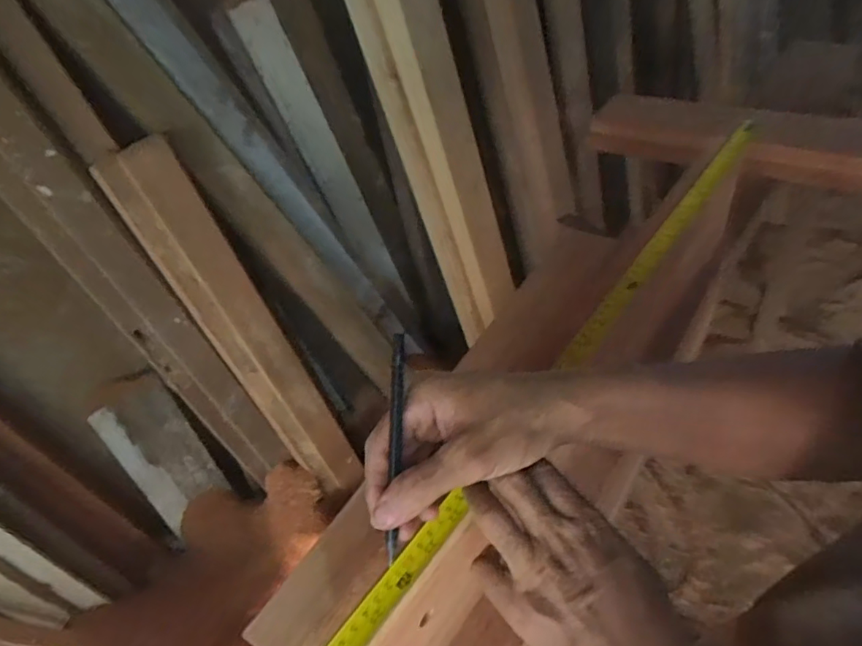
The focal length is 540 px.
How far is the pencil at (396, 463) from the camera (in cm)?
33.6
